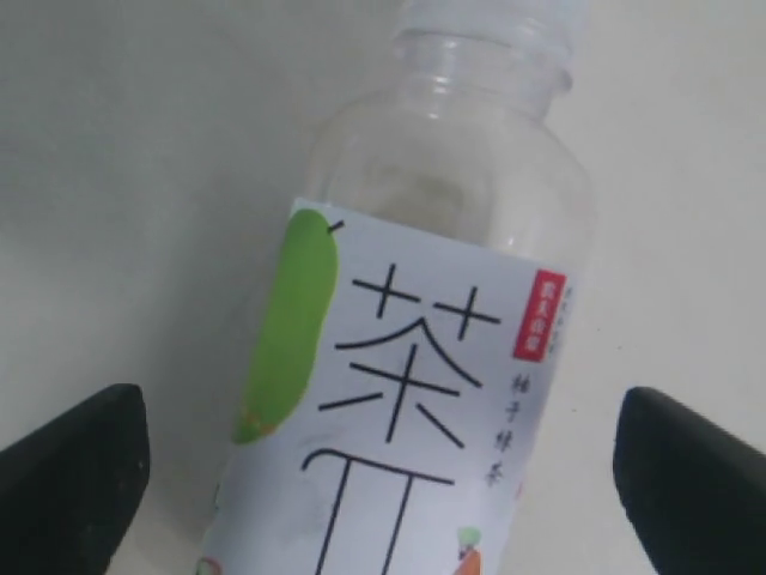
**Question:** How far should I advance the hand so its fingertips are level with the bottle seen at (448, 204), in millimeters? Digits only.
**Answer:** 8

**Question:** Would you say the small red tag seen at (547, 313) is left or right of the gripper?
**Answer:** right

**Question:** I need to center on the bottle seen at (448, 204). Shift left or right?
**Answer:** right

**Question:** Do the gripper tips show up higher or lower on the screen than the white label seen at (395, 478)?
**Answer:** higher

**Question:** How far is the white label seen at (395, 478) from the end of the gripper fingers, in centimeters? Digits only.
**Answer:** 1.5

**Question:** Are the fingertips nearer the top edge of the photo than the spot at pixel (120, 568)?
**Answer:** yes

